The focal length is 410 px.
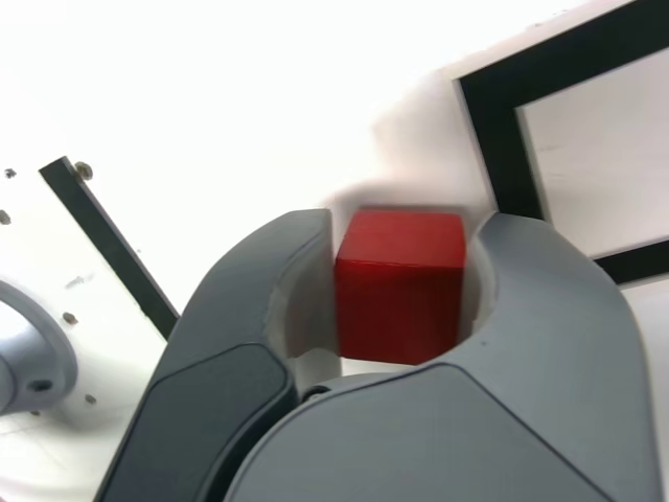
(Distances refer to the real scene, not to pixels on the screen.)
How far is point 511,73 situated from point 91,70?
16.7cm

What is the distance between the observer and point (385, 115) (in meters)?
0.157

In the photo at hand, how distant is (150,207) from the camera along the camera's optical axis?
0.195 m

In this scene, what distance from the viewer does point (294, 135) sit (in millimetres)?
167

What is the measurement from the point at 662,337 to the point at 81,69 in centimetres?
27.8

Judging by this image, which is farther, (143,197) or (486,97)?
(143,197)

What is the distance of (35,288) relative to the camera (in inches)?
9.25

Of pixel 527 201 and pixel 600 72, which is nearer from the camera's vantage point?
pixel 600 72

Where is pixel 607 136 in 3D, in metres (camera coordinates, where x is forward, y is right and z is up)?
(0.147, 0.101, 0.042)

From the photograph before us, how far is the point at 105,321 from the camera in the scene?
0.237 m

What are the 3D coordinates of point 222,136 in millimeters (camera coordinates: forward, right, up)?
(173, -46, 49)

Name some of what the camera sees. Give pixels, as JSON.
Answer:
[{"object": "red cube", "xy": [400, 310]}]

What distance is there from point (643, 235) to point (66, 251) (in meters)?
0.273

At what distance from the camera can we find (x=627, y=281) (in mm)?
171

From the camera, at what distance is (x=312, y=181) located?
0.175 meters

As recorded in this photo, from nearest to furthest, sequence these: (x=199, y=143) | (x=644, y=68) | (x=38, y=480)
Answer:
(x=644, y=68)
(x=199, y=143)
(x=38, y=480)

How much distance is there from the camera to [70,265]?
22.2 cm

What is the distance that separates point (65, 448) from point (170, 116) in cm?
28.5
